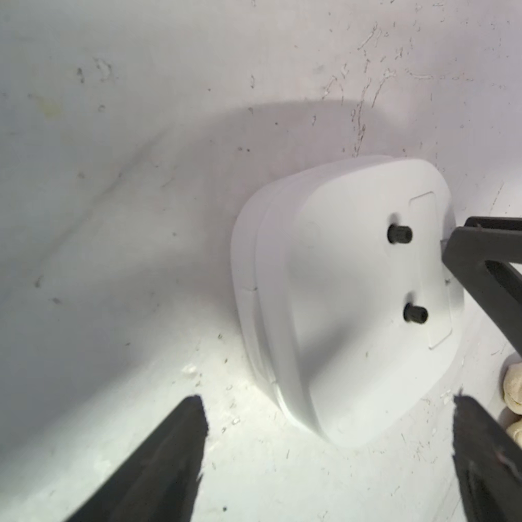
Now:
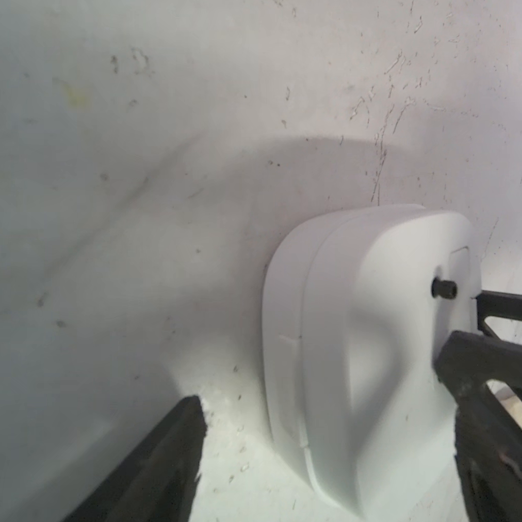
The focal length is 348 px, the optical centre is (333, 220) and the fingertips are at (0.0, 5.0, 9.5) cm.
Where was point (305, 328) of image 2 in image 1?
[258, 281]
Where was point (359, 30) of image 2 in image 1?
[327, 9]
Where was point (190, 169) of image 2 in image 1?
[160, 161]
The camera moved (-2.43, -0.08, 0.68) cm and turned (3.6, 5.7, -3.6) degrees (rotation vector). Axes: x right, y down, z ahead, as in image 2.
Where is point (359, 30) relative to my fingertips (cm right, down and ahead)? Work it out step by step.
In image 1: (327, 9)
Lens distortion: small
With the camera's turn undone = (327, 9) rotated by (-3.6, -5.7, 3.6) degrees = (305, 36)
Parallax in x = 305 - 359 = -54 px
Pixels from centre = 305 - 333 = -28 px
Depth = (focal length * move right - pixels from centre * move ahead) / parallax = (348 * (-2.43) - (-28) * 0.68) / (-54) = (-845.64 - (-19.04)) / (-54) = -826.6 / (-54) = 15.3 cm
Right of the camera ~ 1.2 cm
Down from the camera ~ -7.8 cm
Offset = (right, down, depth) - fingertips = (1.2, -7.8, 15.3) - (0.0, 5.0, 9.5) = (1.2, -12.8, 5.8) cm
Between the fingers? no
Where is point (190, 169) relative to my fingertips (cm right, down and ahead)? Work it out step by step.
In image 1: (160, 161)
Lens distortion: small
With the camera's turn undone = (160, 161) rotated by (-3.6, -5.7, 3.6) degrees = (120, 168)
Parallax in x = 120 - 190 = -70 px
Pixels from centre = 120 - 333 = -213 px
Depth = (focal length * move right - pixels from centre * move ahead) / parallax = (348 * (-2.43) - (-213) * 0.68) / (-70) = (-845.64 - (-144.84)) / (-70) = -700.8 / (-70) = 10.0 cm
Right of the camera = (x - centre x) * depth / focal length = (190 - 333) * 10.0 / 348 = -4.1 cm
Down from the camera = (y - centre y) * depth / focal length = (169 - 220) * 10.0 / 348 = -1.5 cm
Offset = (right, down, depth) - fingertips = (-4.1, -1.5, 10.0) - (0.0, 5.0, 9.5) = (-4.1, -6.5, 0.5) cm
Between the fingers? no
